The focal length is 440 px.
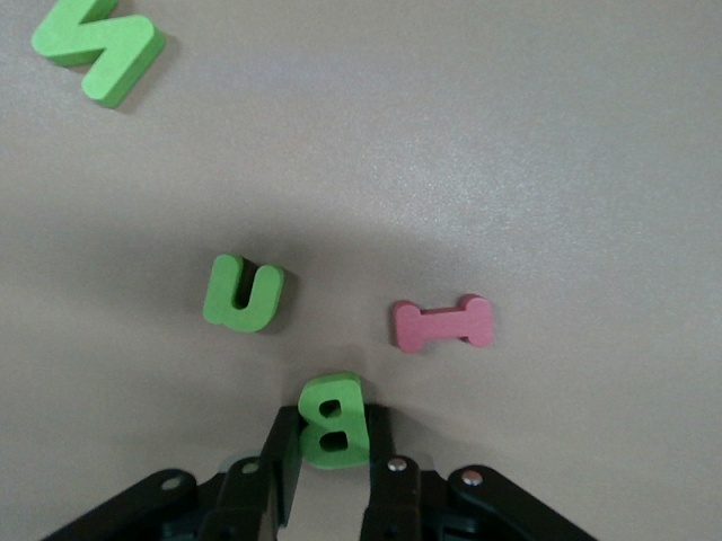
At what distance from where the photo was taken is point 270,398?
15.5cm

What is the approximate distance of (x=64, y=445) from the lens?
15.8cm

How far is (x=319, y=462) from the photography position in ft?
0.490

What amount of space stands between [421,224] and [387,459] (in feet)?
0.245

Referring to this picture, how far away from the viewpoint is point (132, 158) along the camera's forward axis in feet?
0.486

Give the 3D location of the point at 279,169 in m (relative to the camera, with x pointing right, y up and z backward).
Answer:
(-0.028, 0.035, -0.148)

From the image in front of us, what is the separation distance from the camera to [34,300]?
0.153 m

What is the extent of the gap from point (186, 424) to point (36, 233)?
0.085 meters

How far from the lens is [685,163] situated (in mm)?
146

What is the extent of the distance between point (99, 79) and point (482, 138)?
0.413 ft

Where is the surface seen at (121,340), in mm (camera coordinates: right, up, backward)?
(-86, -24, -154)

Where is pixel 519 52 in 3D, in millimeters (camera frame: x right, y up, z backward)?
(52, 73, -143)

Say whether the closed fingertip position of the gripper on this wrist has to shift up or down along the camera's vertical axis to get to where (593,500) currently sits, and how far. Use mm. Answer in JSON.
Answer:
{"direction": "down", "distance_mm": 24}

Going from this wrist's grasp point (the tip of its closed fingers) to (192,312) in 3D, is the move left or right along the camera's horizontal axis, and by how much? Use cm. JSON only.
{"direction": "left", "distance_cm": 4.9}

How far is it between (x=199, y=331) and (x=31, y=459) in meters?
0.080

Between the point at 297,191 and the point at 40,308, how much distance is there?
0.331 feet

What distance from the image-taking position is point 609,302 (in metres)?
0.150

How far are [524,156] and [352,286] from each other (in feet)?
0.239

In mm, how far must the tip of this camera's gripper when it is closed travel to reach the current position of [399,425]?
26

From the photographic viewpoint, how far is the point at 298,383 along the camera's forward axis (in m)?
0.155

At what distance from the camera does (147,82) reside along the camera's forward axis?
0.146 meters

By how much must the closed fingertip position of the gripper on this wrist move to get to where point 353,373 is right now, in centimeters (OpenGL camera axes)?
(0.7, 2.4, 1.0)
